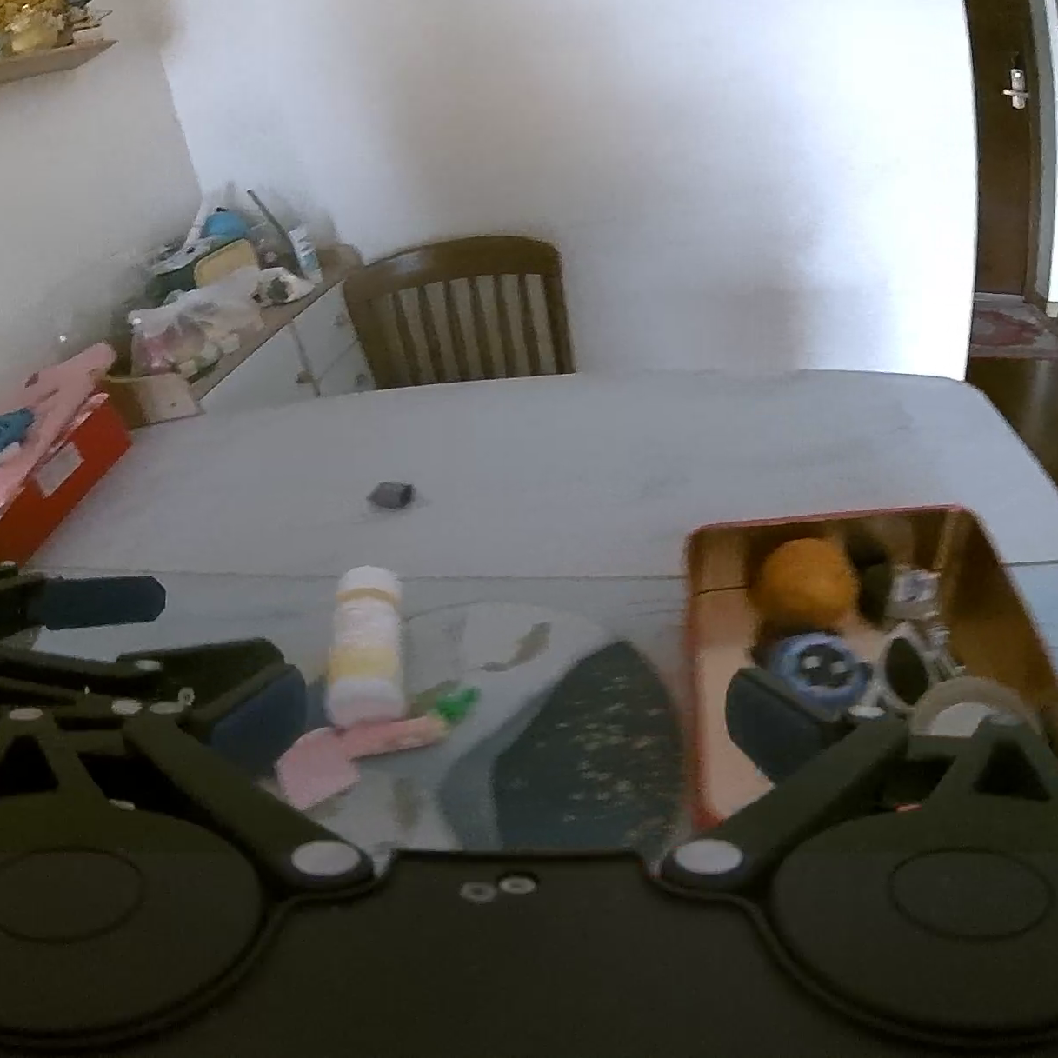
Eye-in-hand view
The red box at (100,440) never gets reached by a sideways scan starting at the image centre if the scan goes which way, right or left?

right

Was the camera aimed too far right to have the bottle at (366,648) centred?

yes

